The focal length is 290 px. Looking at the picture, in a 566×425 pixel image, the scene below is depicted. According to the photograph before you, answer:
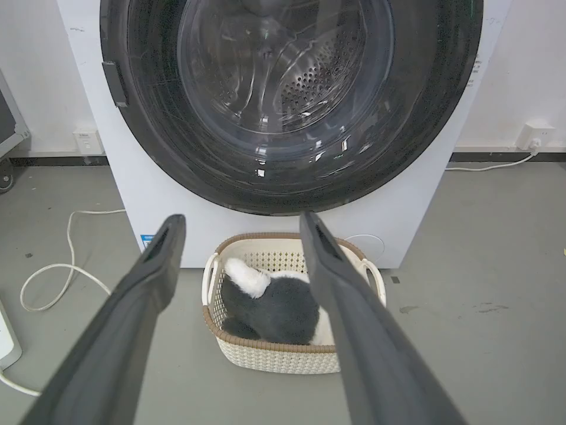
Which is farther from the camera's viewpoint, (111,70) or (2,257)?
(2,257)

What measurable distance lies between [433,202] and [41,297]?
1.15m

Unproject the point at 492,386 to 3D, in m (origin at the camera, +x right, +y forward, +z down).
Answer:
(0.383, 0.560, 0.319)

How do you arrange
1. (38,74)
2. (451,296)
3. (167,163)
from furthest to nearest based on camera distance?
(38,74) → (451,296) → (167,163)

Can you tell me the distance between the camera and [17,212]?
0.87 m

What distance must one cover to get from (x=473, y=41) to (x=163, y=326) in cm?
70.7

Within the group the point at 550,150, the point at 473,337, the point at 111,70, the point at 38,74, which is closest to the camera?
the point at 111,70

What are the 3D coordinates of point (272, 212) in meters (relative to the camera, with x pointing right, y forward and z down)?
(-0.021, 0.524, 0.000)

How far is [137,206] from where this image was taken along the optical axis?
552mm

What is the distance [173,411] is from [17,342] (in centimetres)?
37.1

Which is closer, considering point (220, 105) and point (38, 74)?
point (220, 105)

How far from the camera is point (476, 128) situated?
3.636ft

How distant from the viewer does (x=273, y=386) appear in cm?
52.9

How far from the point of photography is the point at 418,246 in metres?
0.83

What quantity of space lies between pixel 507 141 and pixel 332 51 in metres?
1.05

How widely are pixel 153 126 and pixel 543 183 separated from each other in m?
1.31

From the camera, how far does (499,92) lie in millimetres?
1025

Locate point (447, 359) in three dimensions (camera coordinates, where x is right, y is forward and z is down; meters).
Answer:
(0.317, 0.593, 0.286)

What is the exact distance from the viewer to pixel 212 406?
1.623 feet

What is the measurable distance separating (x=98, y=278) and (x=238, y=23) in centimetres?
65.6

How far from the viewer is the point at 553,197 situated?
1027 millimetres

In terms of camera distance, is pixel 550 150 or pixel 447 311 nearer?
pixel 447 311

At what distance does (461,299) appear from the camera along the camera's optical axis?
705 mm
